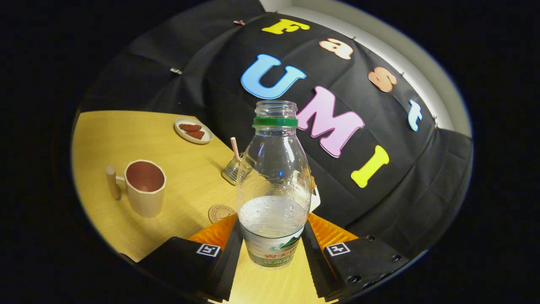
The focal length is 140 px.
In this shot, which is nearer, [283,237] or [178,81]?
[283,237]

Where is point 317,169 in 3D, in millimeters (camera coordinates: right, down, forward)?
(227, 70, 709)

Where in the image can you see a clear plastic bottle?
(273,185)

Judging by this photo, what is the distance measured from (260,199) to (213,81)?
3.144 feet

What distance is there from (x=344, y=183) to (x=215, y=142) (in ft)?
2.522

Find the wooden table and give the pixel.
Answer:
[126, 135]

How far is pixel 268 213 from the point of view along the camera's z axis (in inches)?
3.62

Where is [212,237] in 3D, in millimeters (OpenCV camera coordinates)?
(-48, 72, 83)

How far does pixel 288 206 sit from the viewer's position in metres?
0.092

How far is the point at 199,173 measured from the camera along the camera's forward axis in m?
0.407

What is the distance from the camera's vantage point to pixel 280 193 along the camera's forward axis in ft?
0.296

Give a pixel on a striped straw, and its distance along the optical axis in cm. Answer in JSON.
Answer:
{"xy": [234, 147], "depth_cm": 41.4}

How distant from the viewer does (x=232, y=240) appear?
84 millimetres

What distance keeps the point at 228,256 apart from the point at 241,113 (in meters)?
0.758

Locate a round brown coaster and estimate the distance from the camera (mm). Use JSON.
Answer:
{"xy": [220, 213], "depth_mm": 289}

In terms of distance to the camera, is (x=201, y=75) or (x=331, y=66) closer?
(x=331, y=66)

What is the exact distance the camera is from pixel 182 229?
0.189m

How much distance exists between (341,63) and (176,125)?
39.68 inches

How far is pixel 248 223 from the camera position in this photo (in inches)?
3.80

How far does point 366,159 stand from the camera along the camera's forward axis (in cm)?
66.5

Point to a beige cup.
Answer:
(144,188)

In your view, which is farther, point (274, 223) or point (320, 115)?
point (320, 115)
